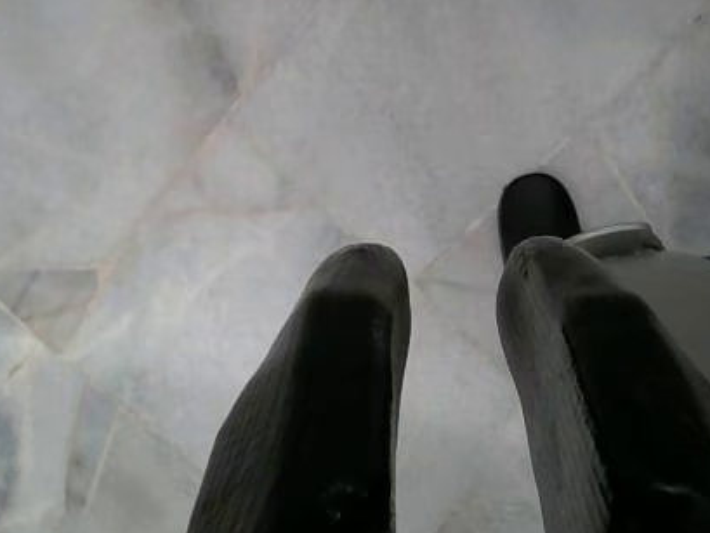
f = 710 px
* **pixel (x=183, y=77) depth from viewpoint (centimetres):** 71.6
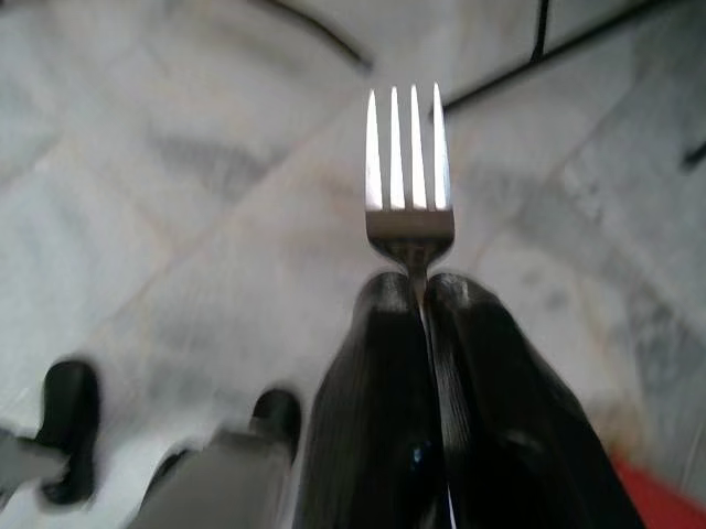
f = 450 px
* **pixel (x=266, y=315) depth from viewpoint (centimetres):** 66.1
